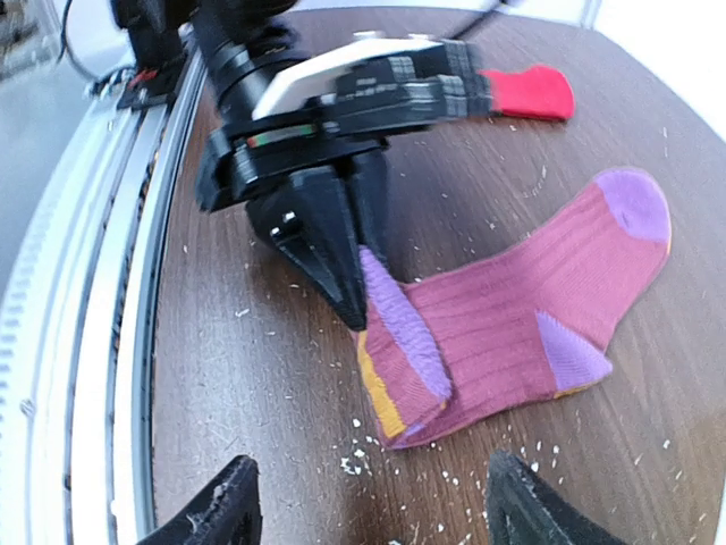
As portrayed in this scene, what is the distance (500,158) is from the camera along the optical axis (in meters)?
0.290

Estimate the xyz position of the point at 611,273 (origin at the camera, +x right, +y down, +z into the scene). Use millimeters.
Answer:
(160, 2, 219)

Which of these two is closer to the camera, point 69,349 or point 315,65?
point 315,65

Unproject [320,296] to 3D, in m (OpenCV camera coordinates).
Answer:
(-0.027, 0.015, 0.212)

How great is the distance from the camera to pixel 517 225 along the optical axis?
24.9cm

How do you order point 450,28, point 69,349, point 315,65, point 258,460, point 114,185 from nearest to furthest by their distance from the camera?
1. point 315,65
2. point 258,460
3. point 69,349
4. point 114,185
5. point 450,28

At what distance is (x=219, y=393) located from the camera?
0.177 m

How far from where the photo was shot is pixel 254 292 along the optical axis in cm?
21.2

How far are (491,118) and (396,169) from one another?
0.124 meters

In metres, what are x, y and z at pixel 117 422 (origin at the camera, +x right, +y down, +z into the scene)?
(-0.132, 0.081, 0.162)

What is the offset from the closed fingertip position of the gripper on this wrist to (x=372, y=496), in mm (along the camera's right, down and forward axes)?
(0, 47, 61)

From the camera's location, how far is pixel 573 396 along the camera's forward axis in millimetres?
180

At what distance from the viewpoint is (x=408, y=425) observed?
0.471 feet

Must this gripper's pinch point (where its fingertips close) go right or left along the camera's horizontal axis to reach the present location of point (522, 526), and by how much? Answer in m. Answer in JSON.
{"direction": "right", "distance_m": 0.034}

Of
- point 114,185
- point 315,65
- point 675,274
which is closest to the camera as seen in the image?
point 315,65

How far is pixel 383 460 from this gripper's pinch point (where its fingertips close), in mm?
78

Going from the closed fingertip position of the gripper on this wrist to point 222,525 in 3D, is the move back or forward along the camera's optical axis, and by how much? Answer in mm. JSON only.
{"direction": "back", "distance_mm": 25}

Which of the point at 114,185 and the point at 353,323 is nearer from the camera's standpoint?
the point at 353,323

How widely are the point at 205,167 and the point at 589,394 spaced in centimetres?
22.5

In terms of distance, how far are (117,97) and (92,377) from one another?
33.9 cm

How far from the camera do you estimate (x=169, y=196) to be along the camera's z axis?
0.259 meters

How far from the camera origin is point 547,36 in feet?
1.630

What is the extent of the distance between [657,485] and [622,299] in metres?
0.118

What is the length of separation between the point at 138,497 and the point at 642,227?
362mm

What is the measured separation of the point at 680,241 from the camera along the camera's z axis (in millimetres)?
250

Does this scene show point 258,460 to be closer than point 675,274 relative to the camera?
Yes

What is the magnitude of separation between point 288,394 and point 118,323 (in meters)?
0.117
